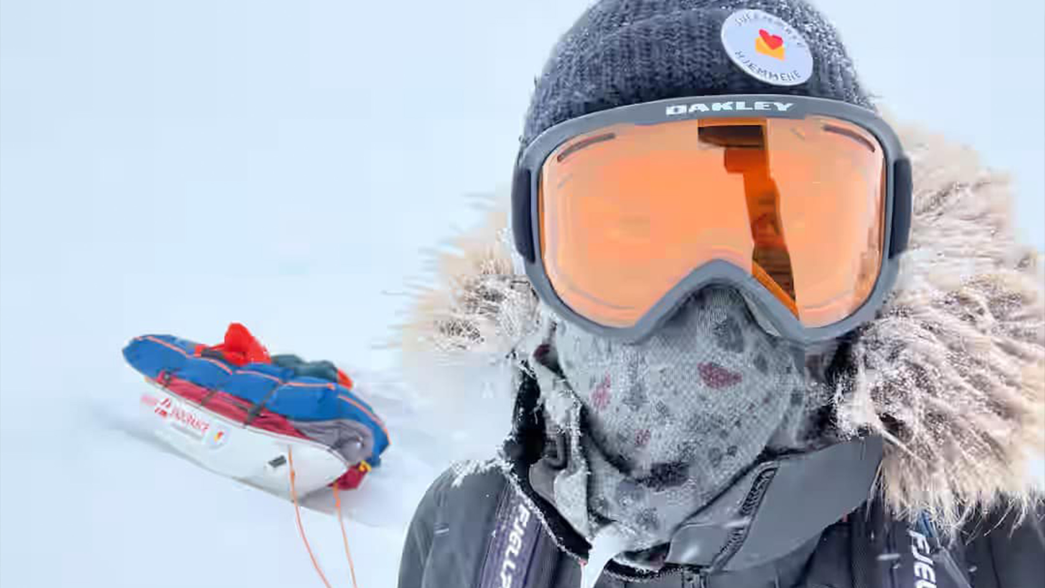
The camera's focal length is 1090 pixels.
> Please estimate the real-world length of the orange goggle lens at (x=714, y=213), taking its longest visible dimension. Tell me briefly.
It's 172 millimeters long.
